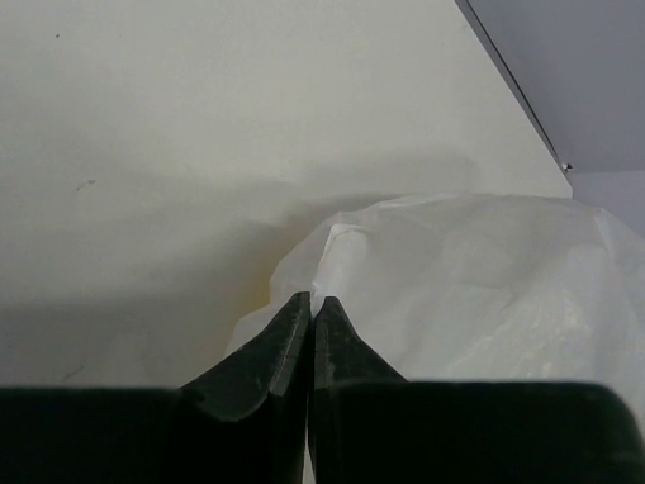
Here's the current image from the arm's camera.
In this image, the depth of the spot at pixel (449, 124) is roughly 14.7 in.
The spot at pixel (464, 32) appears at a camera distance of 15.6 in.
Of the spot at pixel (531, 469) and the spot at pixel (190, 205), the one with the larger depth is the spot at pixel (190, 205).
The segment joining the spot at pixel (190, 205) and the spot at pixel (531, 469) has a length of 6.4 in.
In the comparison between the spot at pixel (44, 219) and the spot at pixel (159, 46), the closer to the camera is the spot at pixel (44, 219).
